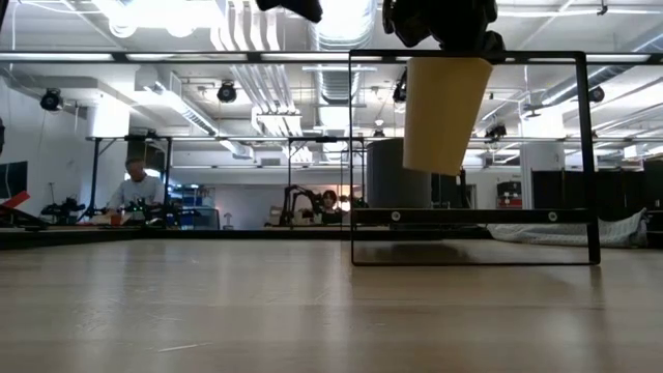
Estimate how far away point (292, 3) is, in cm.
41.9
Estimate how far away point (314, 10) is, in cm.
40.1
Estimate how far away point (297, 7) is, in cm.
41.9
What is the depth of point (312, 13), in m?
0.420
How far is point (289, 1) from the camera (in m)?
0.419
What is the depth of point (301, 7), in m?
0.419
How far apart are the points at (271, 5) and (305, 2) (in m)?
0.119
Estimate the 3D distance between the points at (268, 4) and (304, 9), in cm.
10.1
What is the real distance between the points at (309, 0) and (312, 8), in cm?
0.9
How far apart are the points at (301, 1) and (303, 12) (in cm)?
2.6
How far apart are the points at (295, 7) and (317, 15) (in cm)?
2.8
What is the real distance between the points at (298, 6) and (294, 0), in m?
0.009
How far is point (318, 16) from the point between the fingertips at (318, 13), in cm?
0.7
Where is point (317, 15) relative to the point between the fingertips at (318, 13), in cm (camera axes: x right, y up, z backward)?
-0.2, 0.2, -0.7
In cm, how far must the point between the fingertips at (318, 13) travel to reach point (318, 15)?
0.8
